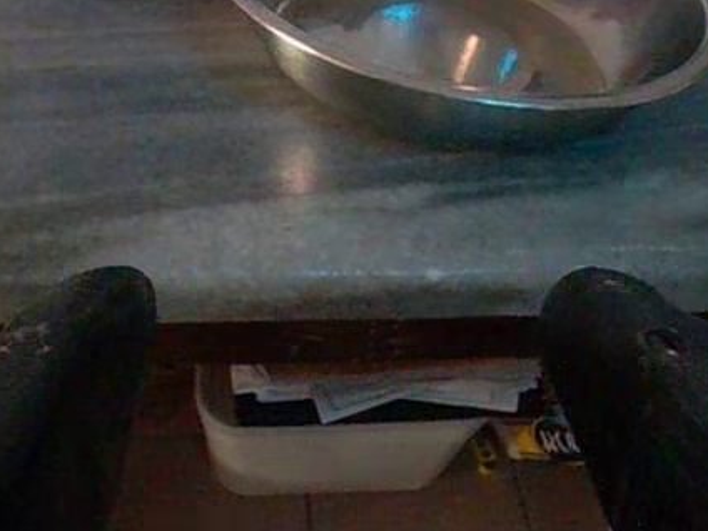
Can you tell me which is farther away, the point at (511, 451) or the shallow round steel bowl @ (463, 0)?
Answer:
point at (511, 451)
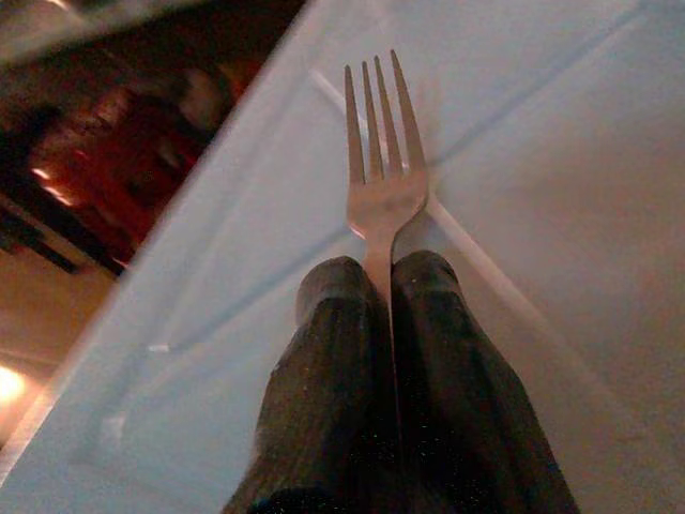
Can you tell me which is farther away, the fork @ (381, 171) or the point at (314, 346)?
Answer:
fork @ (381, 171)
